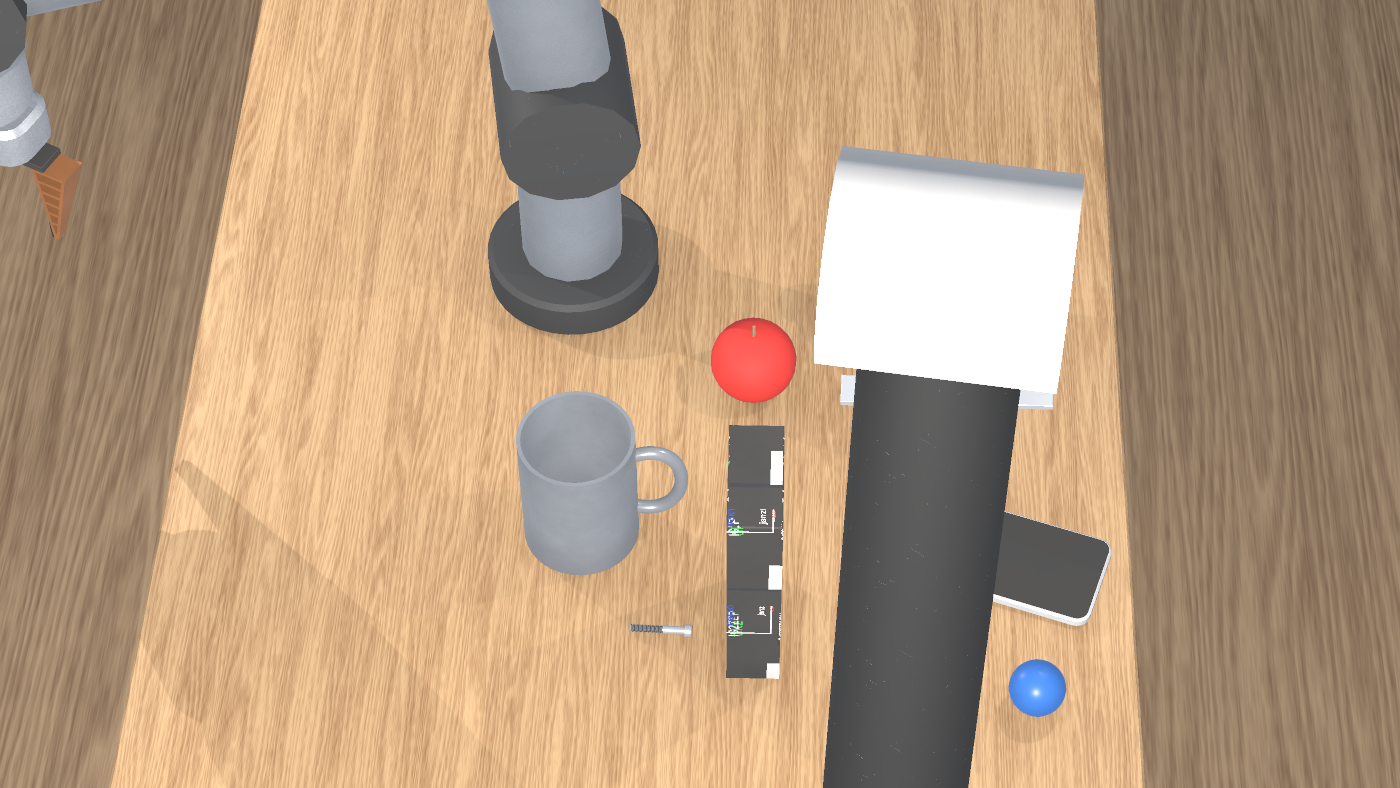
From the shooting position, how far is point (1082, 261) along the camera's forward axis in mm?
2243

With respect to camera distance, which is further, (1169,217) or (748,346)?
(1169,217)

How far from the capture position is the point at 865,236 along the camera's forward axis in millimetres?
1233

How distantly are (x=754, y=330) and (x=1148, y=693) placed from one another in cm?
80.7

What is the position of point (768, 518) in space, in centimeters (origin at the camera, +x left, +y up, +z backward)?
(-4.5, -8.2, -186.5)

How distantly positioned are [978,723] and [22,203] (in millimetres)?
1554

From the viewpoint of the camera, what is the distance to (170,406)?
116.55 inches

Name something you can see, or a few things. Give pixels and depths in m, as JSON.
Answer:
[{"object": "ball", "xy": [1037, 688], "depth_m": 1.956}, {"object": "bolt", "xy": [664, 629], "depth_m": 2.023}]

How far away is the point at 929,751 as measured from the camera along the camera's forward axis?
143.6 centimetres

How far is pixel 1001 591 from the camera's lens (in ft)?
6.692

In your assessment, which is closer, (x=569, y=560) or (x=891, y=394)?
(x=891, y=394)

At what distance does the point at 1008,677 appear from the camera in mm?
2005

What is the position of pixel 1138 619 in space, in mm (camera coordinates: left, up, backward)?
(-430, -221, -2789)

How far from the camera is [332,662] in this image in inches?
79.38

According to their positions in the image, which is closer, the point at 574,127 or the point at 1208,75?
the point at 574,127

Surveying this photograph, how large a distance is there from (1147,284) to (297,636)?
131.3 centimetres

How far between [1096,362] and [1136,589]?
680 mm

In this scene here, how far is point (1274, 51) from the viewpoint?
3269mm
